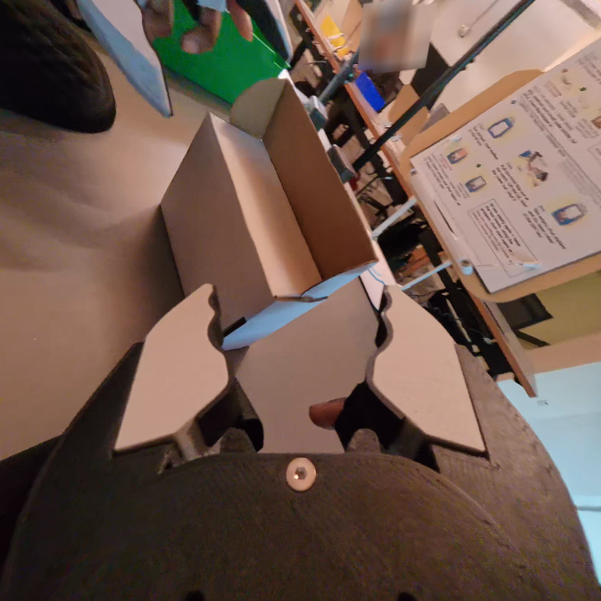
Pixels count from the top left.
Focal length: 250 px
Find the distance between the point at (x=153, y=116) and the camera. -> 0.291 m
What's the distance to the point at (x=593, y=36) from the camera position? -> 3.095 m
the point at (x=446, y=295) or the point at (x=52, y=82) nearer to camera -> the point at (x=52, y=82)
